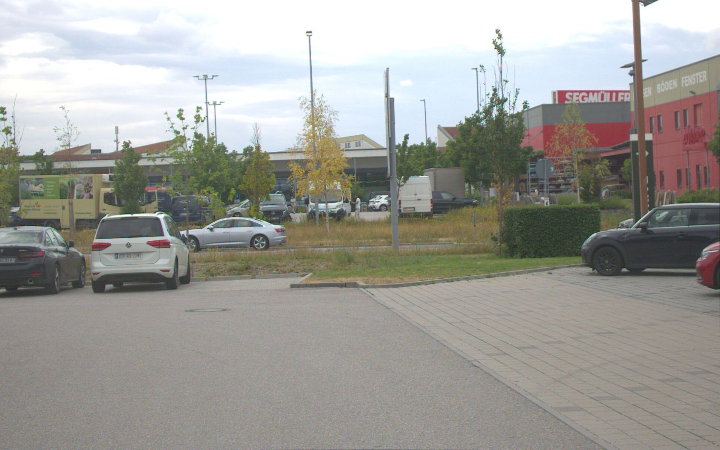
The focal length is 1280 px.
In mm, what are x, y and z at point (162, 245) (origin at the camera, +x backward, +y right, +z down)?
(-26542, -4019, 502)

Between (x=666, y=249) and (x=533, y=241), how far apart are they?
9.56 meters

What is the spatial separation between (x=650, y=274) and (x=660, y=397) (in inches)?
635

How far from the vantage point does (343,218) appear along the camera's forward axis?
232 ft

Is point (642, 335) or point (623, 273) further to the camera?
point (623, 273)

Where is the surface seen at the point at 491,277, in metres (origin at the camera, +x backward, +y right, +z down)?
(-26.42, 2.76, 1.16)

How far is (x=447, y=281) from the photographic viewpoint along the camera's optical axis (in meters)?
25.2

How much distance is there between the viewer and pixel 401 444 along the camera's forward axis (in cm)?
818

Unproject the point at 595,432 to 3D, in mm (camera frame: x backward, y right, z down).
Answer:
(-8804, 1632, 1441)

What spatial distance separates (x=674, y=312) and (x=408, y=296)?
17.8ft

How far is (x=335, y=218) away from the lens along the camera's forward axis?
70747 mm

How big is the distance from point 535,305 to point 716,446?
444 inches

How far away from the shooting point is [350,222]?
70847 millimetres

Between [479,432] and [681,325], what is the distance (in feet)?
25.8

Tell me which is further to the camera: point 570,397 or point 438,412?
point 570,397

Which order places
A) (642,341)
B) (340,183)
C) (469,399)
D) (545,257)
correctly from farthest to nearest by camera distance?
(340,183), (545,257), (642,341), (469,399)

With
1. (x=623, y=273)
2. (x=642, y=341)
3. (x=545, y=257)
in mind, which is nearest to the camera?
(x=642, y=341)

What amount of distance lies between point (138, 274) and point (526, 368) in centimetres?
1554

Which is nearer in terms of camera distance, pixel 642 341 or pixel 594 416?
pixel 594 416

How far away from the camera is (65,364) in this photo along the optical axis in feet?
40.7

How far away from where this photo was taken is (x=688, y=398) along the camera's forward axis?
397 inches

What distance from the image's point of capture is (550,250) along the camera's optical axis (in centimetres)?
3496

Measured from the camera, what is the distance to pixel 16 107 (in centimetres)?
3572
